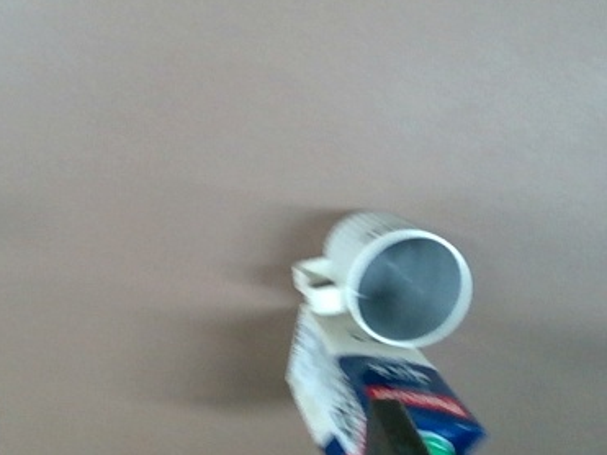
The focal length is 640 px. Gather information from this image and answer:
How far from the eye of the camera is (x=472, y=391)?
581 millimetres

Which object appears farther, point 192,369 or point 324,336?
point 192,369

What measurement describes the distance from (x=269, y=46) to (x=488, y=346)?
1.037 ft

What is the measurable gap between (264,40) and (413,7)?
12.0 centimetres

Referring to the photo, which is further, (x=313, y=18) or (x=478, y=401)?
(x=478, y=401)

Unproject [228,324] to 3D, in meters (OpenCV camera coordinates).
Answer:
(-0.064, 0.081, 0.532)

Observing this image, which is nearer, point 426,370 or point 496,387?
point 426,370

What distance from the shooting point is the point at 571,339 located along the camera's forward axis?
58.7cm

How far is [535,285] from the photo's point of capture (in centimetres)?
57.1

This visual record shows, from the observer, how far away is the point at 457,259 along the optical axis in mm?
449

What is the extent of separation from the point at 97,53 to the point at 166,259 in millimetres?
173

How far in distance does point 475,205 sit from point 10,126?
382mm

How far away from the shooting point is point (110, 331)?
1.693ft

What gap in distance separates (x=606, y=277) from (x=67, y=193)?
1.508 ft

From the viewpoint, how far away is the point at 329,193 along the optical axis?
0.524 metres

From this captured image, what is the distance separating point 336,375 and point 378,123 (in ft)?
0.660

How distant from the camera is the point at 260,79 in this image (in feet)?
1.626

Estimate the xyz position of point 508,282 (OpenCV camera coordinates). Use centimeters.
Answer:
(17.1, 4.6, 56.6)

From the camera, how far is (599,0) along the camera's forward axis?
0.530 meters

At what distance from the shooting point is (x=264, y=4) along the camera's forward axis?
19.07 inches

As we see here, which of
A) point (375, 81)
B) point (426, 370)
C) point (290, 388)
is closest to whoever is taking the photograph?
point (426, 370)

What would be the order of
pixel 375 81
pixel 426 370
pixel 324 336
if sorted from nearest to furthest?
pixel 426 370 < pixel 324 336 < pixel 375 81

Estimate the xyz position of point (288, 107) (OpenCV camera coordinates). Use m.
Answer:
(-0.012, -0.096, 0.504)
